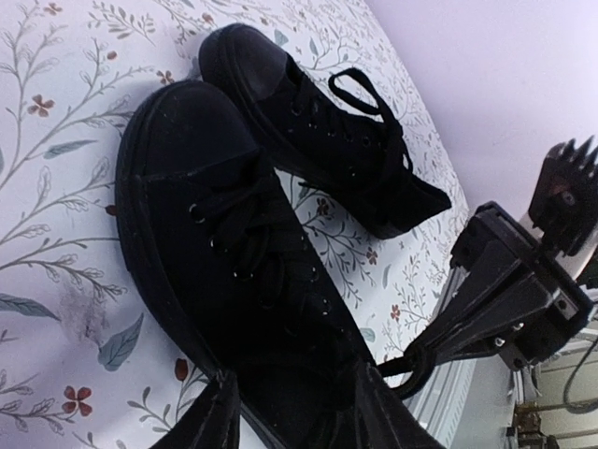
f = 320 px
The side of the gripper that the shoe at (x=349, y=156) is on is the right.
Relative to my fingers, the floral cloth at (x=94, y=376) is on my left.
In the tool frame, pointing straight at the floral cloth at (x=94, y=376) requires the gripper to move down.
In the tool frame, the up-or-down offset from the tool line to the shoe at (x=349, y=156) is 1.3 inches up.
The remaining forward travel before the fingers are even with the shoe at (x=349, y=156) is 6.2 inches.
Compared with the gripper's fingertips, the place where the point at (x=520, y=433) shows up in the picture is lower.
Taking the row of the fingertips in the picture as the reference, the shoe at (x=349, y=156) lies above it.
